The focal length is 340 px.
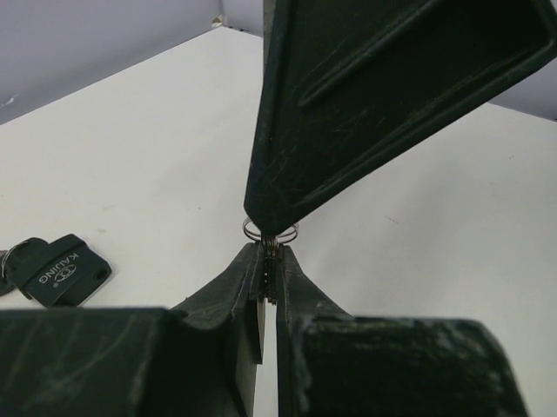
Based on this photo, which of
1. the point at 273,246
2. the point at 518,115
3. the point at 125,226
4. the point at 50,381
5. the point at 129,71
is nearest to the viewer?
the point at 50,381

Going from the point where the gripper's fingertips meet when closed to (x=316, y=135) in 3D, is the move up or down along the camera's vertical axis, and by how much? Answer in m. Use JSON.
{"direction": "up", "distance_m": 0.037}

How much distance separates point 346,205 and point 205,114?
0.789 ft

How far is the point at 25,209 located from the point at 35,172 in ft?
0.20

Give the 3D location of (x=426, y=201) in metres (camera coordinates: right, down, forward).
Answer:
(0.151, -0.010, 0.354)

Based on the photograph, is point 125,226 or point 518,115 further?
point 518,115

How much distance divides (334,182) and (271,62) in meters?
0.04

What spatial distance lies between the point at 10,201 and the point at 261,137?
372 millimetres

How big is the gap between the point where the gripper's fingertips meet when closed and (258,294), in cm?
5.2

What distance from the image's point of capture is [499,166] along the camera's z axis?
39.6 cm

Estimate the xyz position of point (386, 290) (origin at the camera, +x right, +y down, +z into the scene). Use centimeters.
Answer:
(8.7, 6.6, 28.4)

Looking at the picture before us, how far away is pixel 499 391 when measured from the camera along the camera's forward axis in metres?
0.03

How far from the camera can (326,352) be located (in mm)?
32

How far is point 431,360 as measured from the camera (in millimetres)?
31

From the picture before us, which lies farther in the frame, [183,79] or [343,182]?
[183,79]

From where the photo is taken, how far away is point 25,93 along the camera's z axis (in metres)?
0.49

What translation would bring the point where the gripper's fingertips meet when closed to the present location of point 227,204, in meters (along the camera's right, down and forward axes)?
(-0.051, -0.024, 0.200)

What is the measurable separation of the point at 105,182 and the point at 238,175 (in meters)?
0.14

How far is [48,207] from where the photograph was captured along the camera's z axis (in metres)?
0.34

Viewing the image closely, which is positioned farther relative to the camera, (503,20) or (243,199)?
(243,199)

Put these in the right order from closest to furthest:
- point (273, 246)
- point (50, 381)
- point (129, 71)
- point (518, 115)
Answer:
point (50, 381)
point (273, 246)
point (518, 115)
point (129, 71)

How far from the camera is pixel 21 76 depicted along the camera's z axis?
1.570ft

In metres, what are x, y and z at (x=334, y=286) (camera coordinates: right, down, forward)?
(0.044, 0.063, 0.286)

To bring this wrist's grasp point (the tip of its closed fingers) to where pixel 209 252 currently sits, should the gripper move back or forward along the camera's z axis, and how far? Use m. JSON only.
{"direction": "forward", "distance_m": 0.159}

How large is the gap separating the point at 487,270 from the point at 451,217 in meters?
0.06

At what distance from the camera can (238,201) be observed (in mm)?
352

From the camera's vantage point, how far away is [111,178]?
374mm
